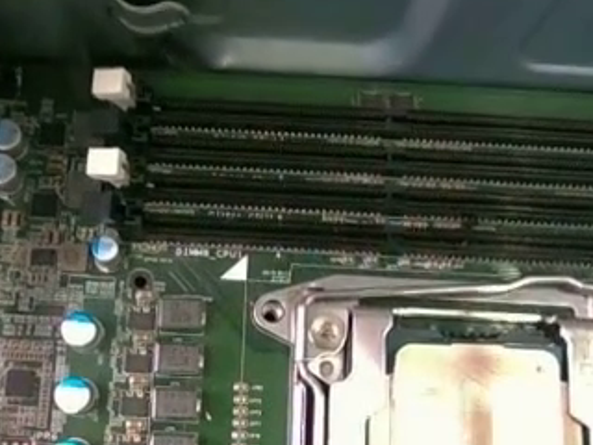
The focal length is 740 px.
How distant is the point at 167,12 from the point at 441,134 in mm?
74

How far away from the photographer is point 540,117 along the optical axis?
0.20 meters

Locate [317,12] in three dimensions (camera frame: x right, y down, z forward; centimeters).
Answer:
(0.5, -4.9, 17.8)

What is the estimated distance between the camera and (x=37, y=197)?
0.18 meters

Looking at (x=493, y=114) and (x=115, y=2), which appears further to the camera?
(x=493, y=114)

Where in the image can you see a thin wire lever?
(469, 284)

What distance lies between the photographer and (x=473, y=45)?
0.19m

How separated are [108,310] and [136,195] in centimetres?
2.8

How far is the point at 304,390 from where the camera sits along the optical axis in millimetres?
168

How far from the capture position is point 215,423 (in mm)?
167

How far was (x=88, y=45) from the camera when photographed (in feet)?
0.60

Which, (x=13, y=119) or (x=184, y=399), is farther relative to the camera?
(x=13, y=119)

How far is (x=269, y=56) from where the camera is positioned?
194 millimetres

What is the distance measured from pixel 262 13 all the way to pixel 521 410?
0.11 meters

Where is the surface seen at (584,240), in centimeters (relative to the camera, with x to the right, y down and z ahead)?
(7.0, 0.5, 18.8)

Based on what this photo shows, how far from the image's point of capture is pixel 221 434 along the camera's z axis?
0.546 ft
